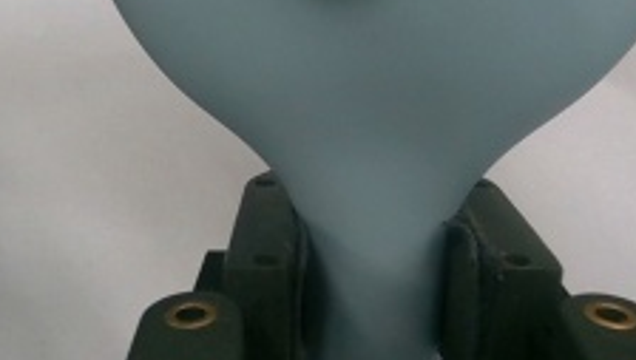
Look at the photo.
- So how far away from us is the pale blue hairbrush at pixel (384, 77) in this picture (millimetres)?
- 77 mm.
- How far into the scene is the spot at pixel (302, 75), counting from the camera (millimetres)?
- 78 mm.
- I'd like the distance from the camera to the spot at pixel (220, 26). Use millimetres.
- 75 mm.
- Camera distance of the spot at pixel (557, 55) (millimetres)?
- 76 mm.
- The spot at pixel (151, 109) is how far from the camera (millimetres)?
- 255 mm.
- How far does the camera sit from the spot at pixel (26, 199) (millimetres)?
- 224 mm.
- In this image, is the spot at pixel (384, 177) over 35 mm away from the camera?
- Yes.
- In this picture, how far from the camera is the spot at pixel (597, 282) (millimetres)?
- 208 mm.
